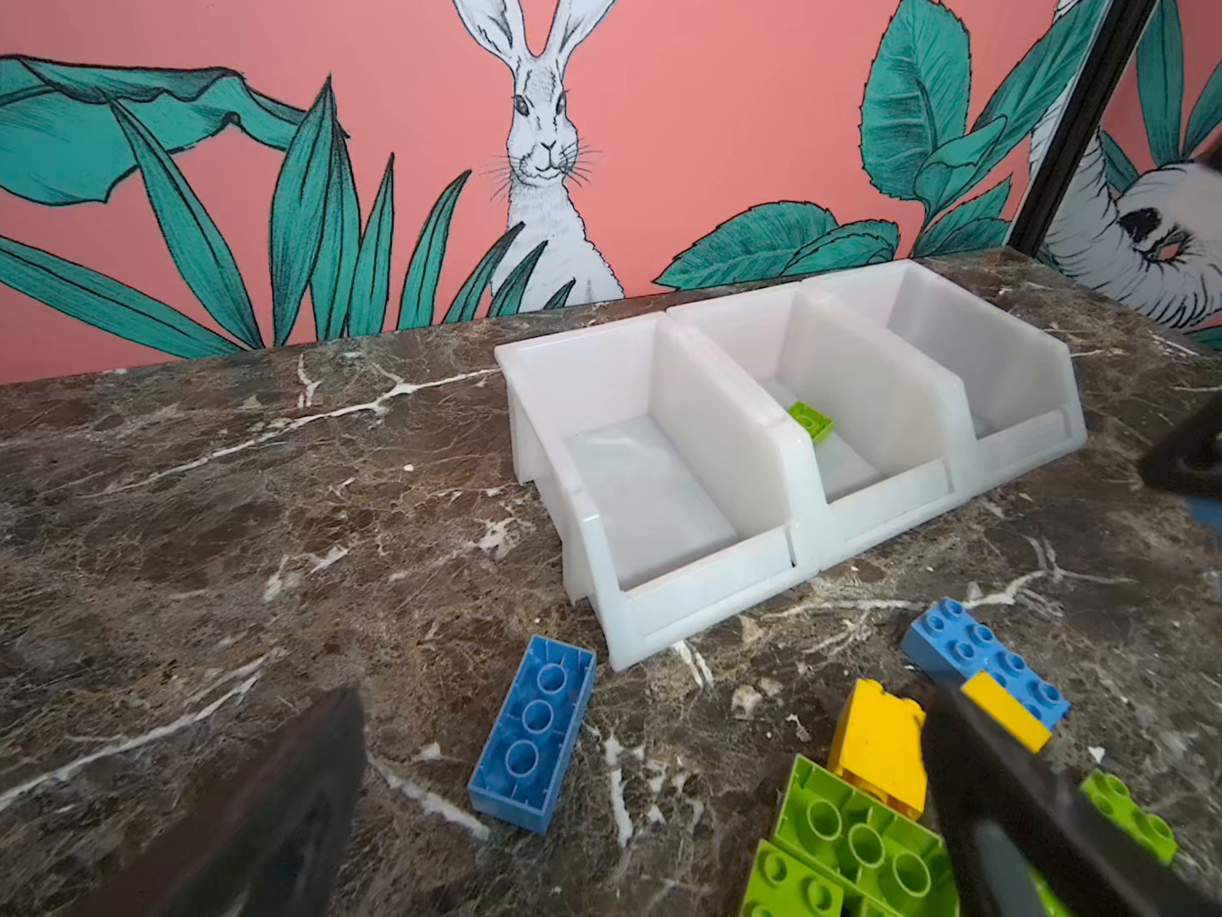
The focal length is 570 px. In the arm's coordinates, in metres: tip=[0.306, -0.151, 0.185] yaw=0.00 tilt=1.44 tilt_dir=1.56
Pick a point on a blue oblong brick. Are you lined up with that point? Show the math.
Blue oblong brick: at (536, 731)
Where the gripper would land if lowered straight down: below the picture
Offset right in the picture ≈ -0.030 m
Offset up in the picture ≈ 0.073 m
Picture right, in the arm's axes = (cos(yaw), sin(yaw)) = (cos(0.00), sin(0.00)) = (1.000, 0.000)
Picture up, in the arm's axes = (-sin(yaw), cos(yaw)) = (0.000, 1.000)
Move = offset right × picture right + offset up × picture up = -0.030 × (1.000, 0.000) + 0.073 × (0.000, 1.000) = (-0.030, 0.073) m
Target = tip + move = (0.306, -0.151) + (-0.030, 0.073) = (0.276, -0.078) m
Distance to move = √((-0.030)² + 0.073²) = 0.079 m
Lined up (within 0.02 m)? 0.079 ≥ 0.02, so no
